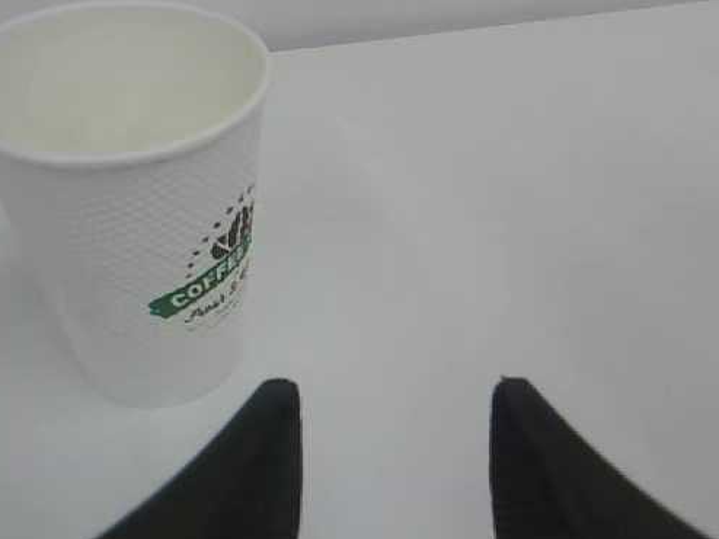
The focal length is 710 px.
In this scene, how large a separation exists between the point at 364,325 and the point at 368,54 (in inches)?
9.38

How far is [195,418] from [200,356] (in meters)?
0.02

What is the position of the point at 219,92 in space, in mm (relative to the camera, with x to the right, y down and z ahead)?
(-45, -57, 230)

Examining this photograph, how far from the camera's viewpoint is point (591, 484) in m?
0.08

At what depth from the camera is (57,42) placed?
221mm

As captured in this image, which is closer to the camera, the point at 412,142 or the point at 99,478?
the point at 99,478

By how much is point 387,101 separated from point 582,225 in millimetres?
141

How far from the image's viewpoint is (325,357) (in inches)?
10.74

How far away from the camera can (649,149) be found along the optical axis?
1.294 ft

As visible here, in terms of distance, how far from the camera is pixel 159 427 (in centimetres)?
24.8

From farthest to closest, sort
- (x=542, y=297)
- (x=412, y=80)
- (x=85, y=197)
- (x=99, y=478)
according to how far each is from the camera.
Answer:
1. (x=412, y=80)
2. (x=542, y=297)
3. (x=99, y=478)
4. (x=85, y=197)

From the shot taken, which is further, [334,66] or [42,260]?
[334,66]

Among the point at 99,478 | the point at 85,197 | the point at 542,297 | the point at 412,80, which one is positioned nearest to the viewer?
the point at 85,197

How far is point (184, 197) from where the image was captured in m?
0.19

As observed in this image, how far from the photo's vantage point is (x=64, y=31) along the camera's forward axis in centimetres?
22.2

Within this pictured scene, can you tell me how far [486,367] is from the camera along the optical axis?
0.894ft

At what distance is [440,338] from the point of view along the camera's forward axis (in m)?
0.28

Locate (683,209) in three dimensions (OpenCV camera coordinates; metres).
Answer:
(0.162, -0.030, 0.355)

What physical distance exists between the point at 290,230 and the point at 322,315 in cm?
5.5

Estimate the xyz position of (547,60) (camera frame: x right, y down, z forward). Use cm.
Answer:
(12.5, -13.9, 46.9)

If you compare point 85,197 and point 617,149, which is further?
point 617,149

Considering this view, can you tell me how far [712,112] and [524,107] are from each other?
116 millimetres

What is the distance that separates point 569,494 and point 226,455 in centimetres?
4.2
